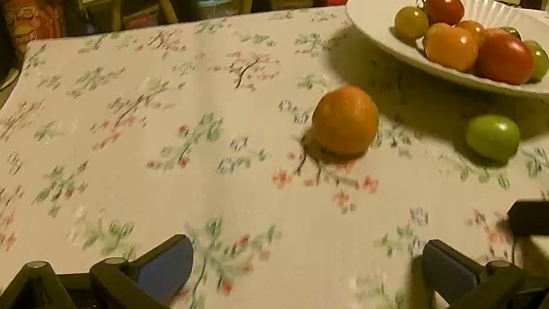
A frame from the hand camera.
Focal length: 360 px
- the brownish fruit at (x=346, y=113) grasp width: 0.035 meters.
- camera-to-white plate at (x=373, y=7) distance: 0.292 meters.
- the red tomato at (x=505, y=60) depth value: 0.204 meters.
